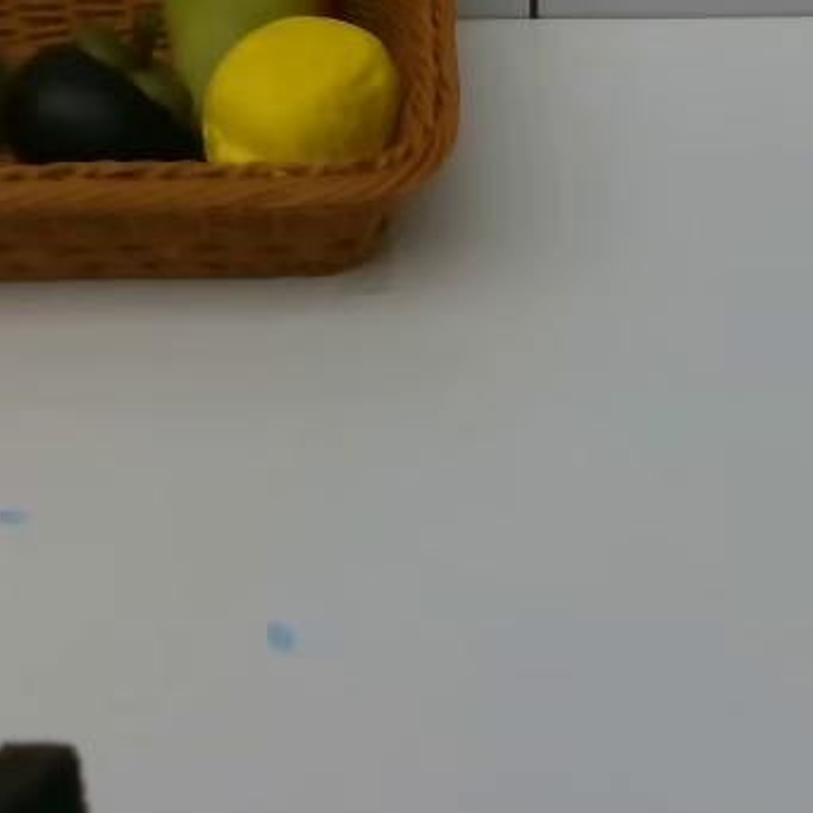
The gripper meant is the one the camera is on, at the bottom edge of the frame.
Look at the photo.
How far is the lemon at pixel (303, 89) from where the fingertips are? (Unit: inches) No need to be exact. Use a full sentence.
The separation between the fingertips and the lemon at pixel (303, 89) measures 17 in.
